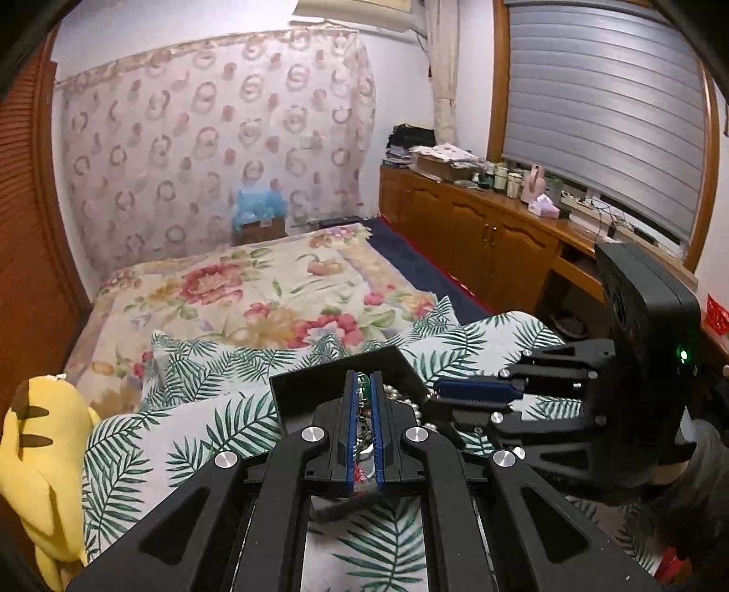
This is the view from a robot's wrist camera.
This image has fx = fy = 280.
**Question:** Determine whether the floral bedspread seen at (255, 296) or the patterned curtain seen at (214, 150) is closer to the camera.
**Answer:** Pretty sure it's the floral bedspread.

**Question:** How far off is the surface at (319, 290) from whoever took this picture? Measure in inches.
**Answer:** Looks like 38.1 in.

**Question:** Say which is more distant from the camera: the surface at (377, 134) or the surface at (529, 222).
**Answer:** The surface at (377, 134) is the more distant one.

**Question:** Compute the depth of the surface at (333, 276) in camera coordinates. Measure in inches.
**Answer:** 41.0 in.

